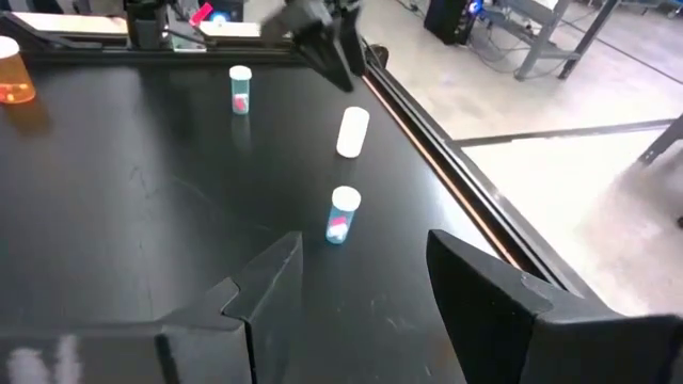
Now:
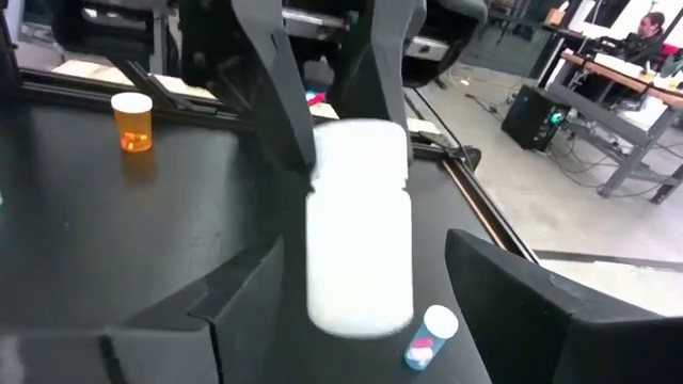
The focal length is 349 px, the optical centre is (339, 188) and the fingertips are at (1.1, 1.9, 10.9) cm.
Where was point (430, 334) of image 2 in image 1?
[339, 210]
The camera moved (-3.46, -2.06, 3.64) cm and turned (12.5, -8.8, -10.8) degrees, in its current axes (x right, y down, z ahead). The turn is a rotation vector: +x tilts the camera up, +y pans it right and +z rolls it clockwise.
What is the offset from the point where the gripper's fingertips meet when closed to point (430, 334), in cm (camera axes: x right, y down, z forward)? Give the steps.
Same point in image 1: (339, 210)
Lens distortion: small
Corrected for the turn = (339, 210) rotated by (-12.5, 8.8, 10.8) degrees = (382, 294)
Disparity in x = 382 − 430 = -48 px
Pixels from centre = 382 − 339 = 43 px
Depth = (focal length × move right − pixels from centre × move ahead) / disparity = (349 × (-3.46) − 43 × 3.64) / (-48) = (-1207.54 − 156.52) / (-48) = -1364.06 / (-48) = 28.4 cm
Right of the camera ≈ 7.5 cm
Down from the camera ≈ 12.1 cm
From the fingertips = (right, down, depth) − fingertips = (7.5, 12.1, 28.4) − (1.1, 1.9, 10.9) = (6.4, 10.2, 17.5) cm
Would the fingertips close on that exact spot? no
